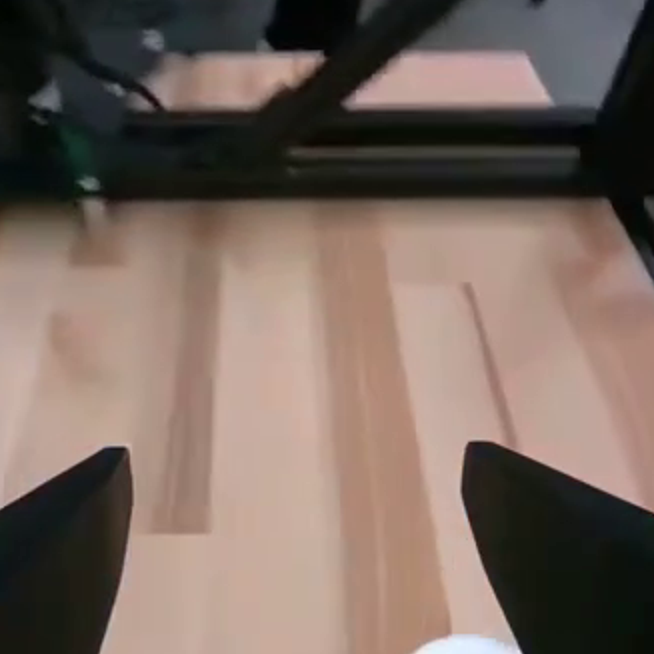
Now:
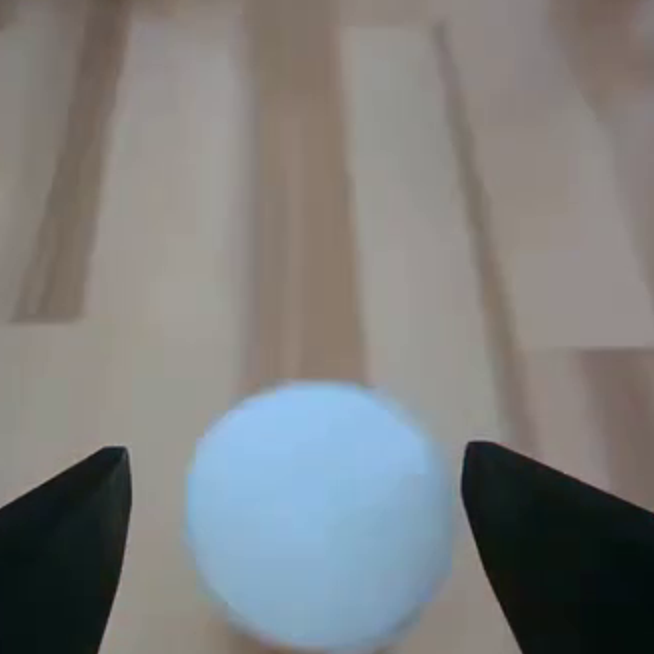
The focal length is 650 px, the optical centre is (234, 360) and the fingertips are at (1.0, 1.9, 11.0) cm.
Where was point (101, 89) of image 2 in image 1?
[205, 324]
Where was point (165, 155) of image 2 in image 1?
[262, 386]
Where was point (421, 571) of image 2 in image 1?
out of view
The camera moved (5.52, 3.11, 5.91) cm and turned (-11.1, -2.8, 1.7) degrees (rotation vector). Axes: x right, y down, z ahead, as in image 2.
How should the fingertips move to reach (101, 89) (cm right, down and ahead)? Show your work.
Match in image 1: (205, 324)
Lens distortion: small
Without the rotation = (205, 324) rotated by (11.1, 2.8, -1.7) degrees = (233, 195)
Parallax in x = 233 - 101 = 132 px
Pixels from centre = 233 - 234 = -1 px
Depth = (focal length × move right - pixels from centre × move ahead) / parallax = (650 × 5.52 - (-1) × 5.91) / 132 = (3588 - (-5.91)) / 132 = 3593.91 / 132 = 27.2 cm
Right of the camera = (x - centre x) × depth / focal length = (101 - 234) × 27.2 / 650 = -5.6 cm
Down from the camera = (y - centre y) × depth / focal length = (89 - 360) × 27.2 / 650 = -11.3 cm
Offset = (right, down, depth) - fingertips = (-5.6, -11.3, 27.2) - (1.0, 1.9, 11.0) = (-6.6, -13.2, 16.2) cm
Between the fingers? no
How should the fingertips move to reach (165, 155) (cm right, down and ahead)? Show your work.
Match in image 1: (262, 386)
Lens distortion: small
Without the rotation = (262, 386) rotated by (11.1, 2.8, -1.7) degrees = (293, 258)
Parallax in x = 293 - 165 = 128 px
Pixels from centre = 293 - 234 = 59 px
Depth = (focal length × move right - pixels from centre × move ahead) / parallax = (650 × 5.52 - 59 × 5.91) / 128 = (3588 - 348.69) / 128 = 3239.31 / 128 = 25.3 cm
Right of the camera = (x - centre x) × depth / focal length = (165 - 234) × 25.3 / 650 = -2.7 cm
Down from the camera = (y - centre y) × depth / focal length = (155 - 360) × 25.3 / 650 = -8.0 cm
Offset = (right, down, depth) - fingertips = (-2.7, -8.0, 25.3) - (1.0, 1.9, 11.0) = (-3.7, -9.9, 14.3) cm
Between the fingers? no
